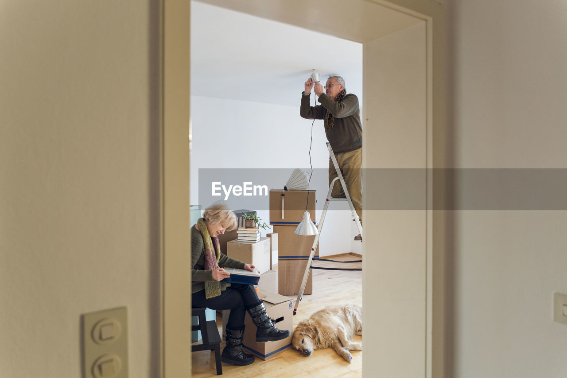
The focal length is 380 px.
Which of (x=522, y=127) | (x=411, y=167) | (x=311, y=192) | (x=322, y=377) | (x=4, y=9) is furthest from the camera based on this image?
(x=311, y=192)

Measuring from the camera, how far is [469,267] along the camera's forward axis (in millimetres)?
1234

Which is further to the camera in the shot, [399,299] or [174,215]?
[399,299]

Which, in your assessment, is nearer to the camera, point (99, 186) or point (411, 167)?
point (99, 186)

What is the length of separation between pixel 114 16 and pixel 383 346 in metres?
1.31

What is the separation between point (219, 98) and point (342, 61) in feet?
6.94

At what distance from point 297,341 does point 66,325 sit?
102 inches

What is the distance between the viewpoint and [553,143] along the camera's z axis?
3.35 ft

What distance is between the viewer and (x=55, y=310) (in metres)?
0.65

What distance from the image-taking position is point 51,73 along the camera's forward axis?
0.63 metres

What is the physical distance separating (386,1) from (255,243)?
2.88 meters

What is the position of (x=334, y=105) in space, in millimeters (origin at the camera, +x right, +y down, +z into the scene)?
(398, -654, 2953)

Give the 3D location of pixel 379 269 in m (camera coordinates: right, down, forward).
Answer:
(0.36, 0.30, 1.39)

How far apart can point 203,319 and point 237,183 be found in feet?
9.31

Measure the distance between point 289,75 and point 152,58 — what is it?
3.45 m

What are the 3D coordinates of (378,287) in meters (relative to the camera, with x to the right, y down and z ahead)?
(0.35, 0.37, 1.40)

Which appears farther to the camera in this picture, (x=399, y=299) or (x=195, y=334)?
(x=195, y=334)

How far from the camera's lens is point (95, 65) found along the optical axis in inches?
26.6

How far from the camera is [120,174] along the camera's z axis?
703mm

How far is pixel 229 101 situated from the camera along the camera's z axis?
5203mm

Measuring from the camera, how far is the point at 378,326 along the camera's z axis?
1.40m

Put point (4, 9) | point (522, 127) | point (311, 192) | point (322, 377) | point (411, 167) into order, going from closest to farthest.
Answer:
point (4, 9)
point (522, 127)
point (411, 167)
point (322, 377)
point (311, 192)

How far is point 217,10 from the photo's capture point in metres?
2.41
